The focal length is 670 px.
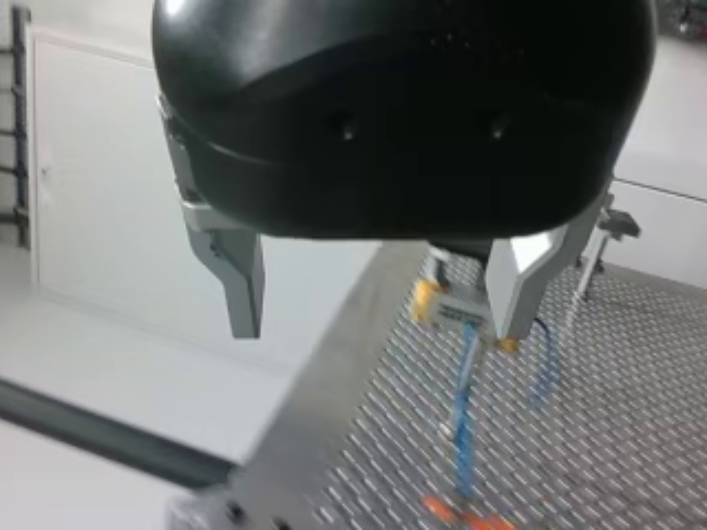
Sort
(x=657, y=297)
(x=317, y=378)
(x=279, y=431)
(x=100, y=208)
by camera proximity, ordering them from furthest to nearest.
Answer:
(x=100, y=208)
(x=657, y=297)
(x=317, y=378)
(x=279, y=431)

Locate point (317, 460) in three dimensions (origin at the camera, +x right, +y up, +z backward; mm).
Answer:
(-26, -137, -467)

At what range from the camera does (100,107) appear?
62.10 inches

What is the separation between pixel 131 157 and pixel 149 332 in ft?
1.586

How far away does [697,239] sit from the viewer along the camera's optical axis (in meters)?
1.343

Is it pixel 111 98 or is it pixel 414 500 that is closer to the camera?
pixel 414 500

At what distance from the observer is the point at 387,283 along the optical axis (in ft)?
2.483

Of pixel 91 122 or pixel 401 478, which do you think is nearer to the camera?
pixel 401 478

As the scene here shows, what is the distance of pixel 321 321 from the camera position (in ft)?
5.451

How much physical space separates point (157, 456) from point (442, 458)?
20.9 cm

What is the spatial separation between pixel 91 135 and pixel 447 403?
4.385ft

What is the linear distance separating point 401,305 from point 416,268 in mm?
110

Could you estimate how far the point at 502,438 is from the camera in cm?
53.7

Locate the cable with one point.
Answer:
(462, 387)

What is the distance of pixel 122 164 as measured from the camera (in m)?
1.617

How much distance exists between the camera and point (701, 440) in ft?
1.949

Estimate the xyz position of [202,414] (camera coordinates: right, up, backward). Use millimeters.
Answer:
(-357, -352, -1564)

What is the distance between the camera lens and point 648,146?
149.8 cm
